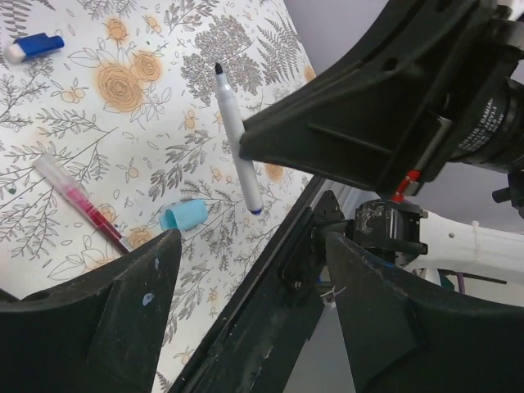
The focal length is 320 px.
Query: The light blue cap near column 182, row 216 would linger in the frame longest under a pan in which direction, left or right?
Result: left
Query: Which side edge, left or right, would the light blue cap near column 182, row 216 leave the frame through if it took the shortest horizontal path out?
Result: left
